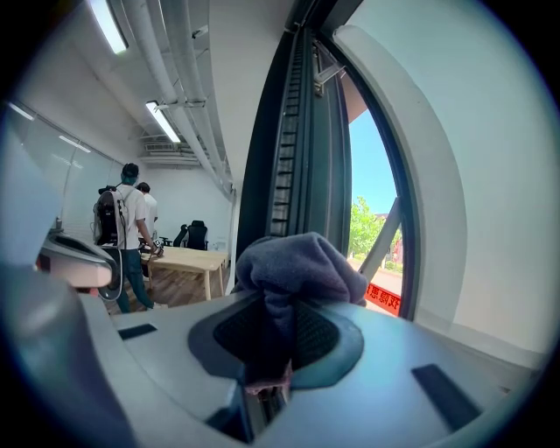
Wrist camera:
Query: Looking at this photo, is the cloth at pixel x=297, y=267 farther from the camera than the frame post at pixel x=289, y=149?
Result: No
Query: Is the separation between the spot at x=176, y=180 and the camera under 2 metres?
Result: No
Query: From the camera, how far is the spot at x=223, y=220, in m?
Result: 3.53 metres
